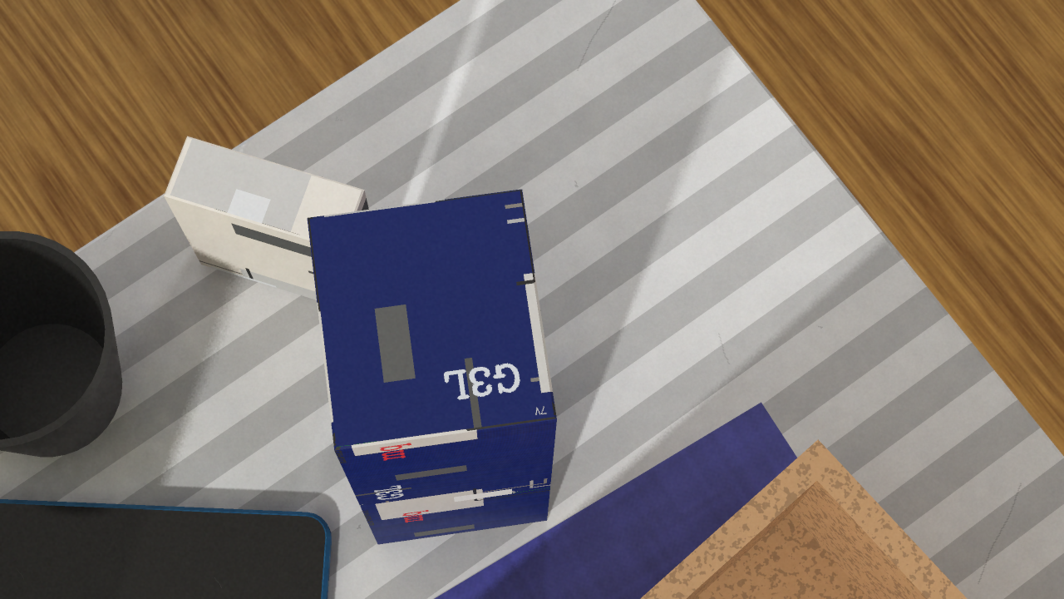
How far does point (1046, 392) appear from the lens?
5.340 feet

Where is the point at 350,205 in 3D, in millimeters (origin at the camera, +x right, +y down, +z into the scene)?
(-68, -35, 712)

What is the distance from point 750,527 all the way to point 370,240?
0.191 m

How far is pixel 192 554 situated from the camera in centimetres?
75.7

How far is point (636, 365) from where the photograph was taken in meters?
0.788

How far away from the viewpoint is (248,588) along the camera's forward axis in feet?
2.471

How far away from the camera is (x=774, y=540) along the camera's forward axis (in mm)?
765

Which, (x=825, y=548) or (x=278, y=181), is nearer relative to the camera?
(x=278, y=181)

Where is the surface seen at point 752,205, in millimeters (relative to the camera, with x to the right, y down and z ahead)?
(94, -40, 808)

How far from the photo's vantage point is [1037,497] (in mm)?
775

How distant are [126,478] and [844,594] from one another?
295mm

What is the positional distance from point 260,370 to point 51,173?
952 millimetres

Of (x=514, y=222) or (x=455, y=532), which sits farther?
(x=455, y=532)

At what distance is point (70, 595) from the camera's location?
75.2 cm

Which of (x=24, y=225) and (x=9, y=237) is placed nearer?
(x=9, y=237)

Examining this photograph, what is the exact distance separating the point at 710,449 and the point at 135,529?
0.235 m

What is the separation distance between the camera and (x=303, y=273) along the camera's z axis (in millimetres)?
758
